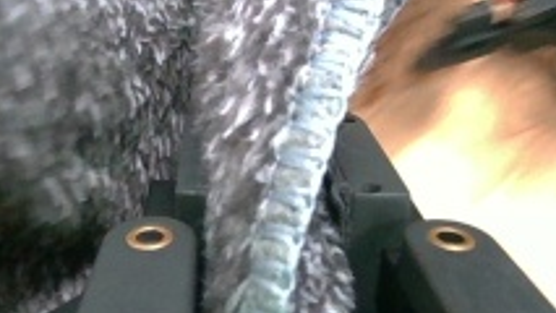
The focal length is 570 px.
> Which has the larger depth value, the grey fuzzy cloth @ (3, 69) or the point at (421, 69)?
point at (421, 69)
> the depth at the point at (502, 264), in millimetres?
73
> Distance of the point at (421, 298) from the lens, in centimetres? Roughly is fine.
7
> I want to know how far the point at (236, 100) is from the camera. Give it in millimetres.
80
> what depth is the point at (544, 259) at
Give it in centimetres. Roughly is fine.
24
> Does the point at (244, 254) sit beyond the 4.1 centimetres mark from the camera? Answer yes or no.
yes
